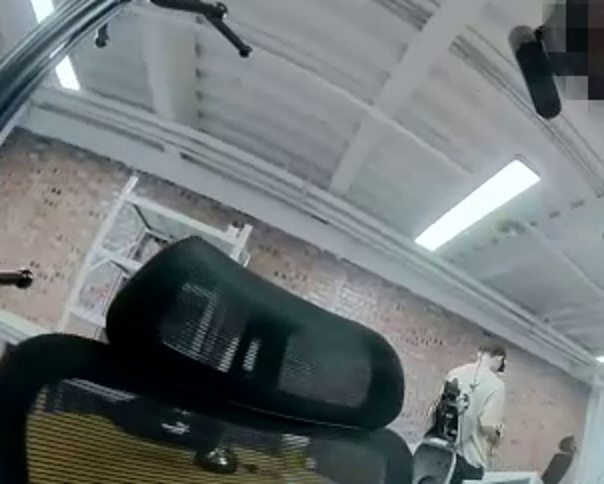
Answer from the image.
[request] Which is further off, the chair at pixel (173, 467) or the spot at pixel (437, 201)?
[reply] spot at pixel (437, 201)
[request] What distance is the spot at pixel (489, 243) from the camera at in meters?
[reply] 2.71
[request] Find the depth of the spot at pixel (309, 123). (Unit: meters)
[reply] 2.70
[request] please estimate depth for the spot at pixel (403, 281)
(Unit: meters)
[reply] 3.07
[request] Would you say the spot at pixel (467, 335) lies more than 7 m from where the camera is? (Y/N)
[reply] N
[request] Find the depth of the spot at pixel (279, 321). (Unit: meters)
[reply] 0.38
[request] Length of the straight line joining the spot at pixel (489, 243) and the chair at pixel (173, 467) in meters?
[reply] 3.17
